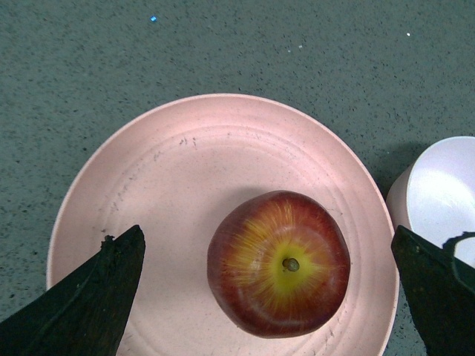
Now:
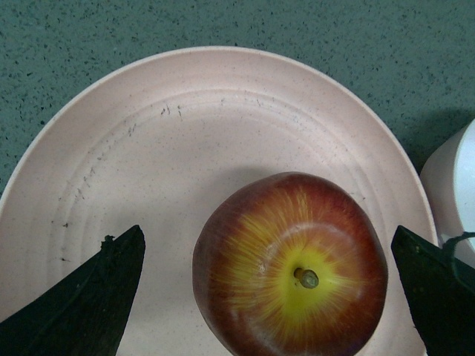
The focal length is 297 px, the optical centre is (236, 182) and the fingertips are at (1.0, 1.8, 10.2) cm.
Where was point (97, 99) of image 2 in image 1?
[132, 133]
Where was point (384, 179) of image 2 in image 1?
[356, 198]
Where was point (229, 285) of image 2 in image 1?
[236, 268]
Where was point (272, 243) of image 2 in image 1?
[266, 239]
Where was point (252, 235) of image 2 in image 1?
[253, 233]
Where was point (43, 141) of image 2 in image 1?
[91, 165]
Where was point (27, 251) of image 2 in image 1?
[75, 249]
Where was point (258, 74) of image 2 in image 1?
[257, 114]
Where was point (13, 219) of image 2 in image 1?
[67, 225]
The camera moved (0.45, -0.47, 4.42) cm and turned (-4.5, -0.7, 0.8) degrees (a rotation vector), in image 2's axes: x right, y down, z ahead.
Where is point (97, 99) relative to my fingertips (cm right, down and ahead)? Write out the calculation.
In image 1: (132, 133)
Lens distortion: small
Corrected for the turn = (132, 133) rotated by (4.5, 0.7, -0.8) degrees = (134, 110)
Disparity in x = 134 - 97 = 37 px
Pixels from centre = 134 - 236 = -102 px
Depth = (focal length × move right - pixels from centre × move ahead) / disparity = (297 × 0.45 - (-102) × 4.42) / 37 = (133.65 - (-450.84)) / 37 = 584.49 / 37 = 15.8 cm
Right of the camera = (x - centre x) × depth / focal length = (97 - 236) × 15.8 / 297 = -7.4 cm
Down from the camera = (y - centre y) × depth / focal length = (99 - 182) × 15.8 / 297 = -4.4 cm
From the fingertips = (right, down, depth) - fingertips = (-7.4, -4.4, 15.8) - (1.0, 1.8, 10.2) = (-8.4, -6.2, 5.6) cm
Is that point where the fingertips would close? no
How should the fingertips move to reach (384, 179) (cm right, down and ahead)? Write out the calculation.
In image 1: (356, 198)
Lens distortion: small
Corrected for the turn = (356, 198) rotated by (4.5, 0.7, -0.8) degrees = (360, 173)
Disparity in x = 360 - 384 = -24 px
Pixels from centre = 360 - 236 = 124 px
Depth = (focal length × move right - pixels from centre × move ahead) / disparity = (297 × 0.45 - 124 × 4.42) / (-24) = (133.65 - 548.08) / (-24) = -414.43 / (-24) = 17.3 cm
Right of the camera = (x - centre x) × depth / focal length = (384 - 236) × 17.3 / 297 = 8.6 cm
Down from the camera = (y - centre y) × depth / focal length = (179 - 182) × 17.3 / 297 = -0.2 cm
From the fingertips = (right, down, depth) - fingertips = (8.6, -0.2, 17.3) - (1.0, 1.8, 10.2) = (7.6, -2.0, 7.1) cm
Is that point where the fingertips would close? no
